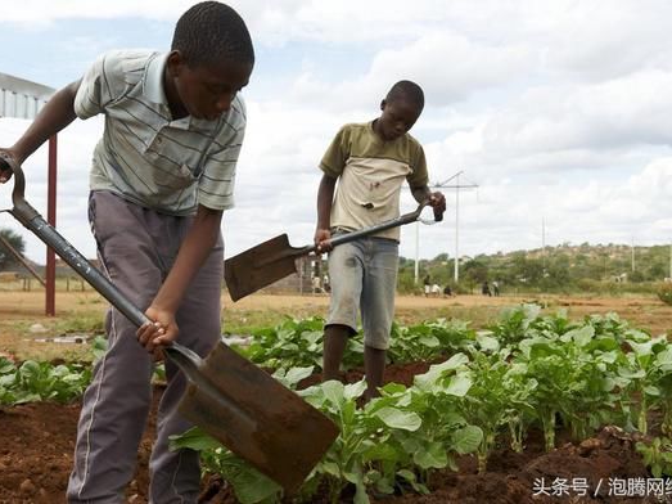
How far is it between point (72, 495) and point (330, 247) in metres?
2.14

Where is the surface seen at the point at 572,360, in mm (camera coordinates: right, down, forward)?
(869, 399, 3707)

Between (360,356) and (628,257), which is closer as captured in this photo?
(360,356)

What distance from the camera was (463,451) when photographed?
3119 millimetres

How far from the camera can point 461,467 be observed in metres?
3.47

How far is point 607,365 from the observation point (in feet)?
12.5

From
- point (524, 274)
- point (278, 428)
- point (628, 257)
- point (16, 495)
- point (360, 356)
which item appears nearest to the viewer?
point (278, 428)

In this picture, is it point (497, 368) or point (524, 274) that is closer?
point (497, 368)

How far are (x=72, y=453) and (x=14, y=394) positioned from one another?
746 millimetres

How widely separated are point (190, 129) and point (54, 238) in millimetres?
489

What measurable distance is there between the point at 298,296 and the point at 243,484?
27.7 m

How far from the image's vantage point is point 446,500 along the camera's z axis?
114 inches

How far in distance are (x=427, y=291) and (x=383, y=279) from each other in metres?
26.8

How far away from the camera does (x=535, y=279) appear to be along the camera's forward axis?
3707 cm

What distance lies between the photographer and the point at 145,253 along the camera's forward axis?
2.89m

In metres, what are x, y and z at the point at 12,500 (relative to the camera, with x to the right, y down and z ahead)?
(-1.01, 0.78, 3.12)

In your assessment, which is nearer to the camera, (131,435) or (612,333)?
(131,435)

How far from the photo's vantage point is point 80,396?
483cm

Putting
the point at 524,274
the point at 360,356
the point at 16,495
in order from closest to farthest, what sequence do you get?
the point at 16,495
the point at 360,356
the point at 524,274

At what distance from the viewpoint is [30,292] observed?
29460 mm

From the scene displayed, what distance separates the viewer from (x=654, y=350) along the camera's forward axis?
4.12 metres

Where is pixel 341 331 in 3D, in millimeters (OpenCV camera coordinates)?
(24, 372, 4735)

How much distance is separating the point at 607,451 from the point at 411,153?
202cm
